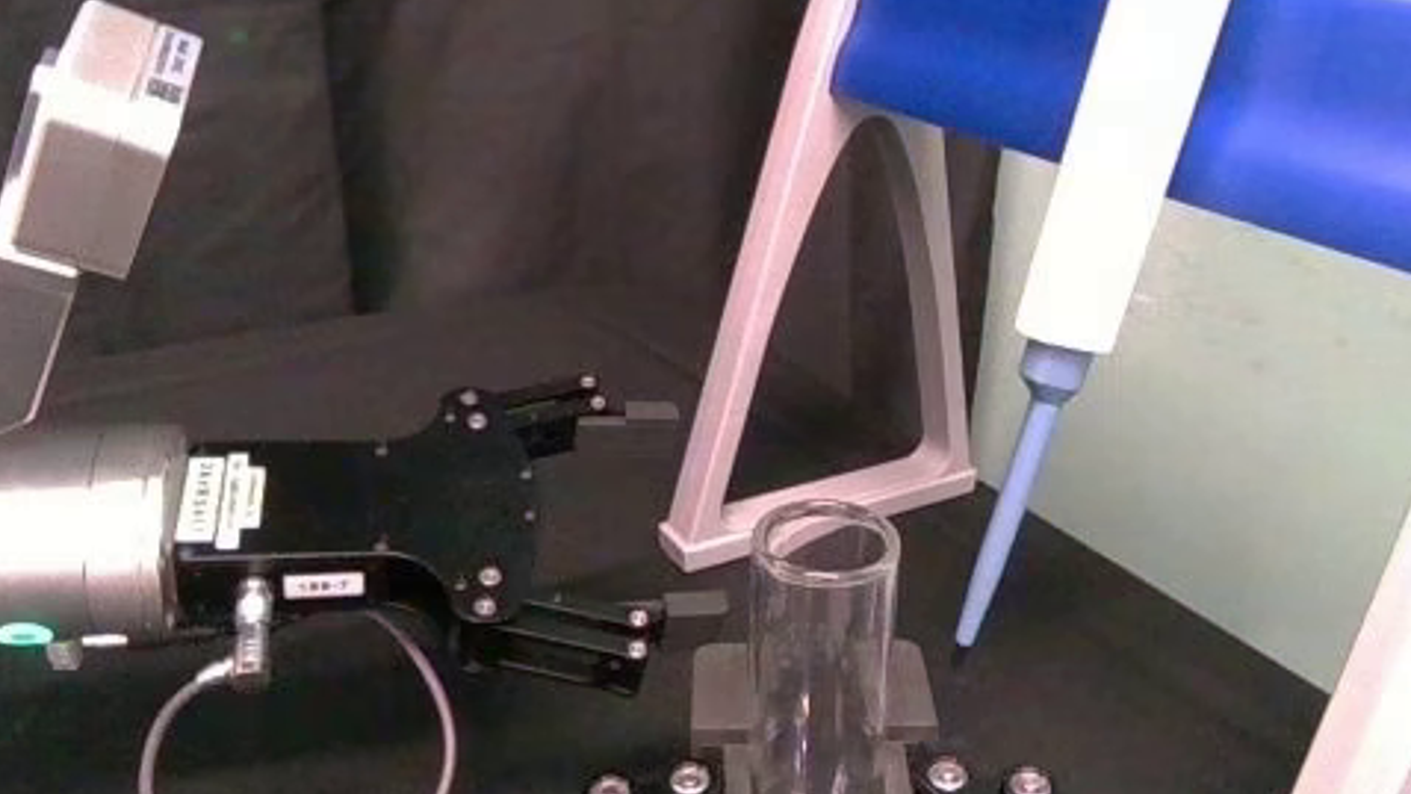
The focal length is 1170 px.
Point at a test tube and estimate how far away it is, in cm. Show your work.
Position in the image: (822, 553)
Endpoints: (757, 707), (884, 711)
Size in the image = sqrt((884 - 757)**2 + (711 - 707)**2) = 127 px
Physical size ~ 1.6 cm
Distance from the camera = focal length * physical size / size in the image = 1170 * 1.6 / 127 = 14.7 cm
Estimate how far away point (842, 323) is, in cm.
93.5
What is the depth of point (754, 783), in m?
0.14
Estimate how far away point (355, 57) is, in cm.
69.7
